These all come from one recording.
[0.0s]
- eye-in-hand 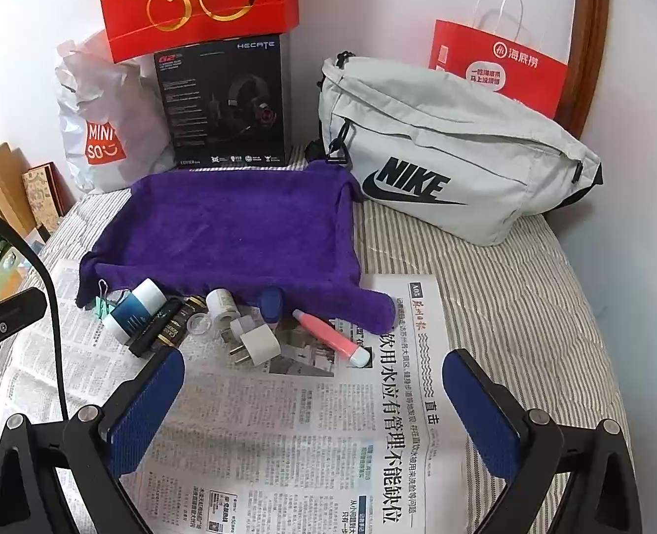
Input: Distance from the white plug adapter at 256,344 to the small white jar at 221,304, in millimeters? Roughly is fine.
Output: 56mm
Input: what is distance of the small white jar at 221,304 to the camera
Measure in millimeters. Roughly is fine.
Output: 282mm
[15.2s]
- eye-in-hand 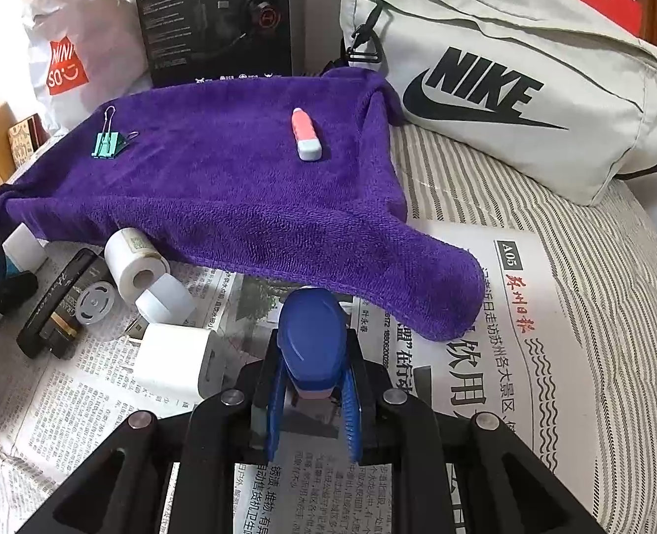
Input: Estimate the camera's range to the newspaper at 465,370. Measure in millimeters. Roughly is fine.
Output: 117mm
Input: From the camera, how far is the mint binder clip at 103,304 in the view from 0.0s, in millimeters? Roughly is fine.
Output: 282mm
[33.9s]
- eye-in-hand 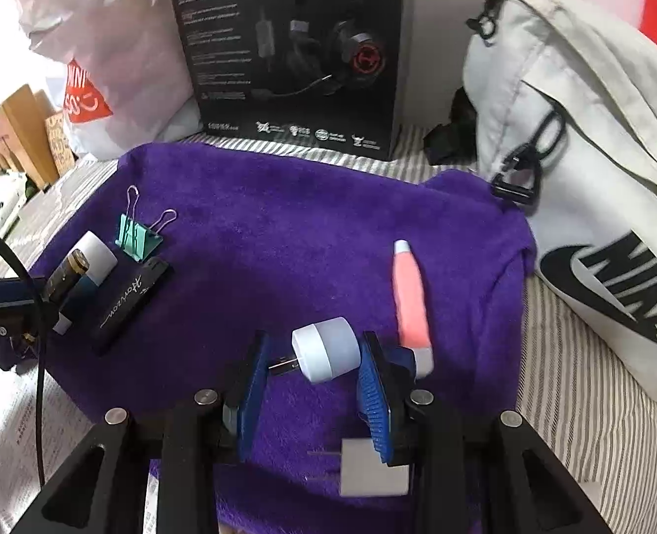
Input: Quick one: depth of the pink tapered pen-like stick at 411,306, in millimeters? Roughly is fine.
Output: 165mm
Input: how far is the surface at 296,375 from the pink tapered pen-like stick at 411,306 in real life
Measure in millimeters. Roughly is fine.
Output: 73mm
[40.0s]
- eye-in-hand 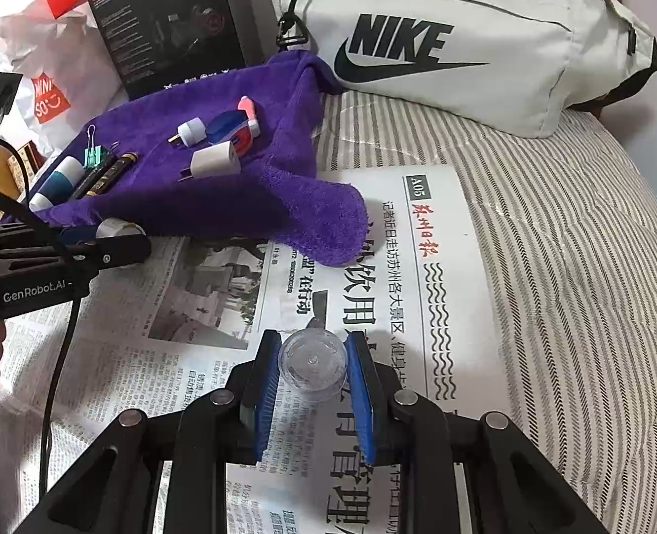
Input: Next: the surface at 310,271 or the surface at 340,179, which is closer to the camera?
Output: The surface at 310,271
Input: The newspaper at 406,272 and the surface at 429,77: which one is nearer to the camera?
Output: The newspaper at 406,272
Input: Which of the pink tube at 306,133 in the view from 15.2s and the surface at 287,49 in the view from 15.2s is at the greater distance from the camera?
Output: The surface at 287,49 in the view from 15.2s
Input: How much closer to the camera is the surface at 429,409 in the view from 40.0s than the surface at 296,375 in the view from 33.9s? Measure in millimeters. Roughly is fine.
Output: 79mm
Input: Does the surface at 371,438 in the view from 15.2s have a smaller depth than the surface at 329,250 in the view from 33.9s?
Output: Yep
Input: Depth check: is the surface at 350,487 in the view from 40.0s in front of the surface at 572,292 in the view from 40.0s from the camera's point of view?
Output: Yep
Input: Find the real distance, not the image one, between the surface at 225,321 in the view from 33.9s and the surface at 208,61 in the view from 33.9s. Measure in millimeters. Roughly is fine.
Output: 244mm
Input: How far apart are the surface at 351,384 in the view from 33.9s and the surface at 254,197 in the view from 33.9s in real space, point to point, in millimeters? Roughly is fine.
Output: 154mm
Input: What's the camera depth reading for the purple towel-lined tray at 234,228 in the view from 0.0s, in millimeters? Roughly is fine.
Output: 390mm
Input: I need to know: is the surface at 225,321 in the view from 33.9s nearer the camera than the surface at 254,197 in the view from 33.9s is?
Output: Yep
